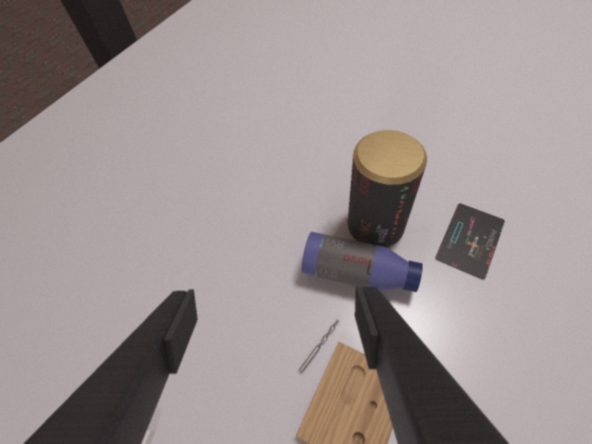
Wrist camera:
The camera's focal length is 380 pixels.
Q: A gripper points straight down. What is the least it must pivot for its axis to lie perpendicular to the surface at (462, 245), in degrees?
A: 0
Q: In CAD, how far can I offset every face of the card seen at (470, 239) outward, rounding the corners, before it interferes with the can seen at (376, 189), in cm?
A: 4
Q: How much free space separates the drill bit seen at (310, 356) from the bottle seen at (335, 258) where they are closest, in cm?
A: 4
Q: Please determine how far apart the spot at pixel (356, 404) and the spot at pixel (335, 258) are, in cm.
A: 13
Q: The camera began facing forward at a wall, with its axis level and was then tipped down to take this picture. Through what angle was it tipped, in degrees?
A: 57
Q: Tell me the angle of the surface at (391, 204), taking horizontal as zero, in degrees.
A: 90
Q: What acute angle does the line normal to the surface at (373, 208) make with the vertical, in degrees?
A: 90
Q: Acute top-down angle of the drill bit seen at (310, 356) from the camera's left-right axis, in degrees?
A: 52
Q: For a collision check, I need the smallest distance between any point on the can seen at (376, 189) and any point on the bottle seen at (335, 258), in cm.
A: 1
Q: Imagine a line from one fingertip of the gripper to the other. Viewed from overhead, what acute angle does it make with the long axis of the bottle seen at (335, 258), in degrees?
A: 18
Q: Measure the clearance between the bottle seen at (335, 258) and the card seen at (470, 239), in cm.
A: 3
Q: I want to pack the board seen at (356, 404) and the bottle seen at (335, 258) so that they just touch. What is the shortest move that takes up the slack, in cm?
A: 6
